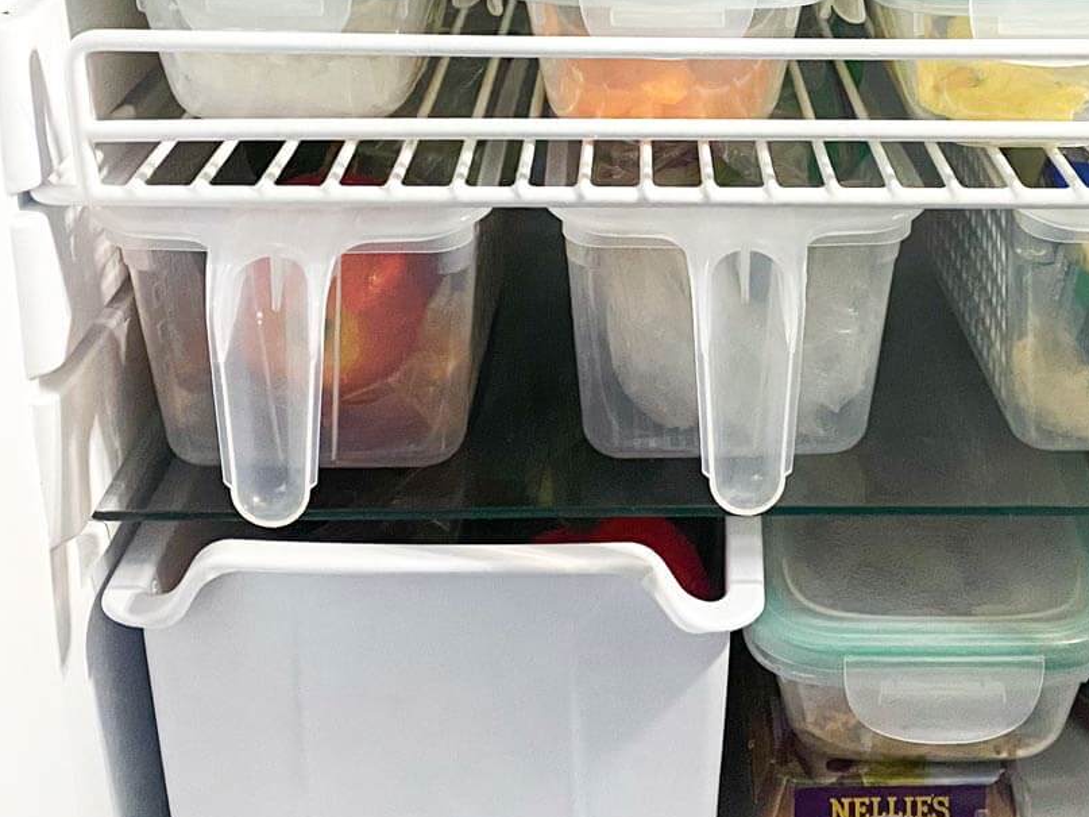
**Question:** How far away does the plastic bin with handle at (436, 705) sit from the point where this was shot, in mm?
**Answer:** The depth is 1022 mm.

